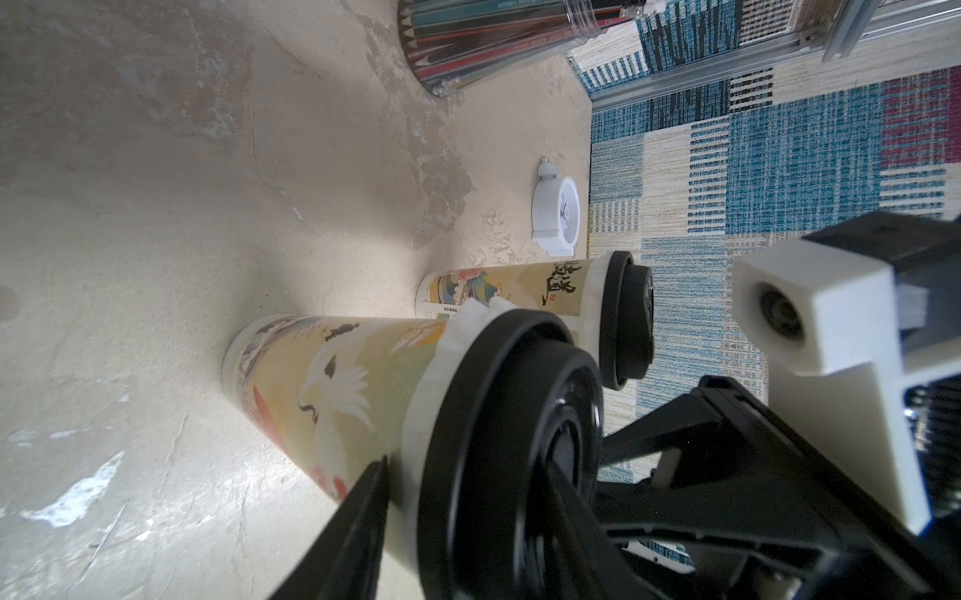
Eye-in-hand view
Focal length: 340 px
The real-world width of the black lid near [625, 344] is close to 3.1 cm.
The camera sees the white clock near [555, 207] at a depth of 46.8 cm.
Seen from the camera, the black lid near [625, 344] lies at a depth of 21.3 cm.
